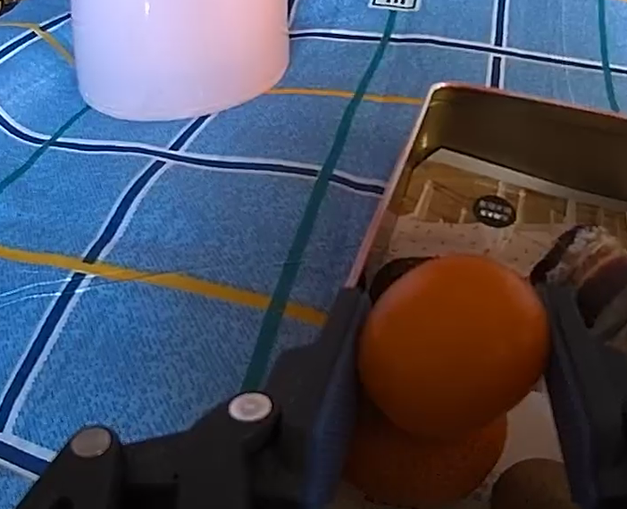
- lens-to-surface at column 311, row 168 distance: 24 cm
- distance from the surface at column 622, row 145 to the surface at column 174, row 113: 22 cm
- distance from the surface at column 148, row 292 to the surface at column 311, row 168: 10 cm
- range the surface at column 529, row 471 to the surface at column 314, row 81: 25 cm
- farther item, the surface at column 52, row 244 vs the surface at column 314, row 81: The surface at column 314, row 81
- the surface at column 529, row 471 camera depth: 12 cm
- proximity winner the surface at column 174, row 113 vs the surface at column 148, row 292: The surface at column 148, row 292
